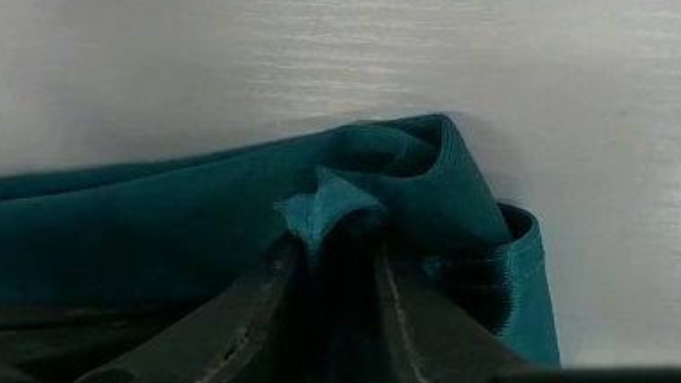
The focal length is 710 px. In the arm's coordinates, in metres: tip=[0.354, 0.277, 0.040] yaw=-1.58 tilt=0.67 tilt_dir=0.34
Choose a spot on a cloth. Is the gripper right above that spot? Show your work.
Cloth: at (167, 228)
Where the gripper would land: (338, 248)
Gap right in the picture: about -0.043 m
Gap up in the picture: about 0.000 m
Picture right, in the arm's axes = (cos(yaw), sin(yaw)) = (cos(-1.58), sin(-1.58)) = (-0.009, -1.000)
Picture up, in the arm's axes = (-sin(yaw), cos(yaw)) = (1.000, -0.009)
Move = gap right * picture right + gap up * picture up = -0.043 * (-0.009, -1.000) + 0.000 * (1.000, -0.009) = (0.000, 0.043) m
New position = tip + move = (0.354, 0.277) + (0.000, 0.043) = (0.354, 0.320) m
Length of the move = sqrt(0.000^2 + 0.043^2) = 0.043 m
Lined up (within 0.02 m)? 0.043 >= 0.02, so no
